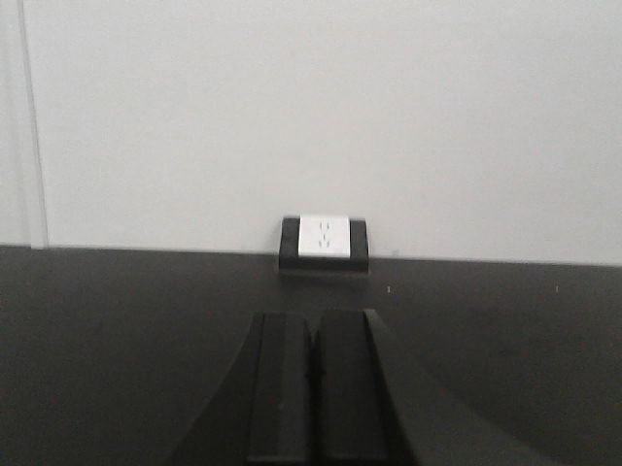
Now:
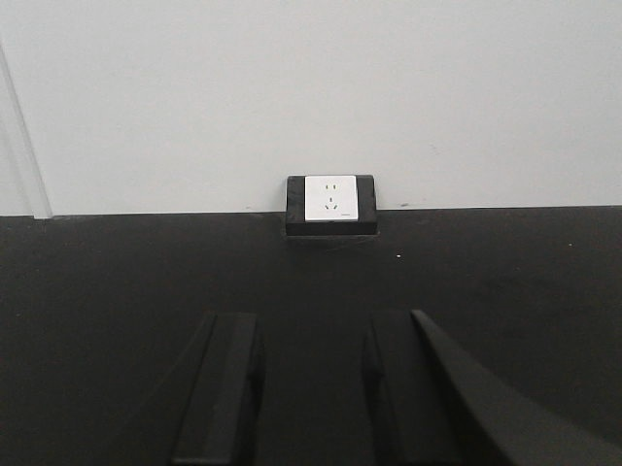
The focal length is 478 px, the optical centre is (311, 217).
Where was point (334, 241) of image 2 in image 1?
[326, 276]
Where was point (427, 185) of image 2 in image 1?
[417, 234]
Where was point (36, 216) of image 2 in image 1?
[33, 246]
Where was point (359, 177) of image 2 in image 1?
[352, 219]
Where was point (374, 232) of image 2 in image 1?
[365, 271]
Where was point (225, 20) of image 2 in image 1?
[238, 70]
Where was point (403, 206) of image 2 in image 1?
[395, 252]
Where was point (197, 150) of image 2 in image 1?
[199, 187]
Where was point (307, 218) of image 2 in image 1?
[300, 254]
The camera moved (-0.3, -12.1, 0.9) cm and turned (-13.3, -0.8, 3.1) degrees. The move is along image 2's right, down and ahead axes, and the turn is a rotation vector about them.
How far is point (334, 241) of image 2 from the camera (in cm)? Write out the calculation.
In image 1: (326, 276)
Lens distortion: small
With the camera's turn undone = (326, 276) rotated by (13.3, 0.8, -3.1) degrees = (333, 164)
Disparity in y = 164 - 241 = -77 px
Pixels from centre = 164 - 217 = -53 px
Depth = (focal length * move down - pixels from centre * move ahead) / disparity = (478 * (-12.1) - (-53) * 0.9) / (-77) = (-5783.8 - (-47.7)) / (-77) = -5736.1 / (-77) = 74.5 cm
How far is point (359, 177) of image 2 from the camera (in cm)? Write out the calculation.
In image 1: (352, 219)
Lens distortion: small
With the camera's turn undone = (352, 219) rotated by (13.3, 0.8, -3.1) degrees = (357, 104)
Disparity in y = 104 - 177 = -73 px
Pixels from centre = 104 - 217 = -113 px
Depth = (focal length * move down - pixels from centre * move ahead) / disparity = (478 * (-12.1) - (-113) * 0.9) / (-73) = (-5783.8 - (-101.7)) / (-73) = -5682.1 / (-73) = 77.8 cm
